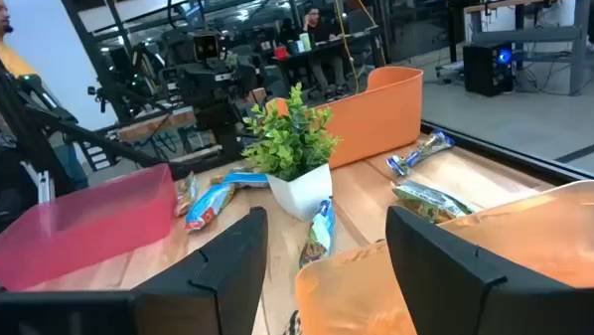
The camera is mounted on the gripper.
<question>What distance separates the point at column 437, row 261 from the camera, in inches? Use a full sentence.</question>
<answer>From the lens, the point at column 437, row 261 is about 2.9 in away.</answer>
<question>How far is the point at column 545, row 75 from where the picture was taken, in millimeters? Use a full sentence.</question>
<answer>The distance between the lens and the point at column 545, row 75 is 3007 mm.</answer>
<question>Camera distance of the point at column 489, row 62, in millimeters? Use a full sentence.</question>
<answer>The camera is separated from the point at column 489, row 62 by 3061 mm.</answer>
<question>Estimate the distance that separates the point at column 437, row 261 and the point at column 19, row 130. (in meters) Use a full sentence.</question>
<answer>distance from the point at column 437, row 261 to the point at column 19, row 130 is roughly 0.798 m</answer>
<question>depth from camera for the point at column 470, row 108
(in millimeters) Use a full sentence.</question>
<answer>The camera sees the point at column 470, row 108 at a depth of 3018 mm.</answer>
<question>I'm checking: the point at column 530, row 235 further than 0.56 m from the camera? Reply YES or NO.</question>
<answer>NO.</answer>
